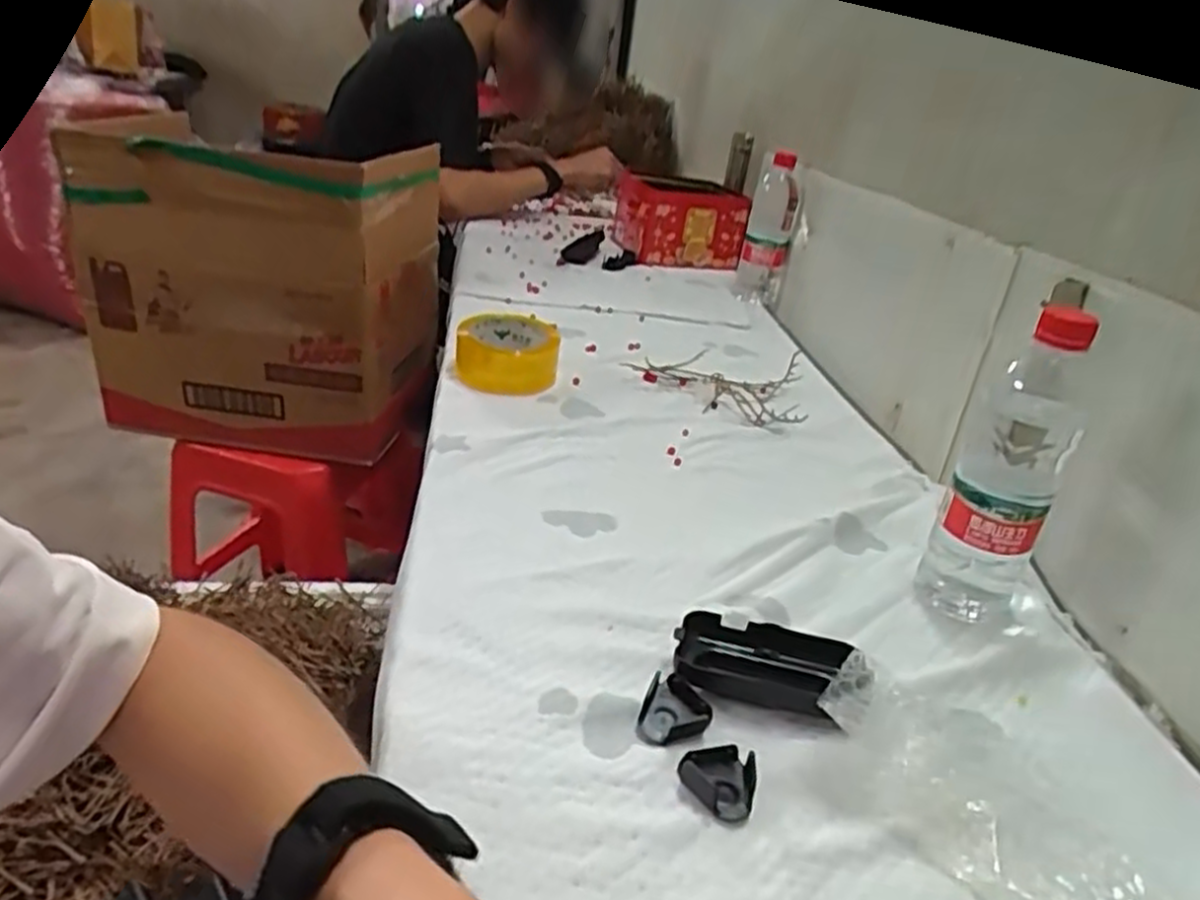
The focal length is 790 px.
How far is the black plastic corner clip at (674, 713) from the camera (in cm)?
42.9
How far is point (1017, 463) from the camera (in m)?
0.493
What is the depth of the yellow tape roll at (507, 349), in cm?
84.8
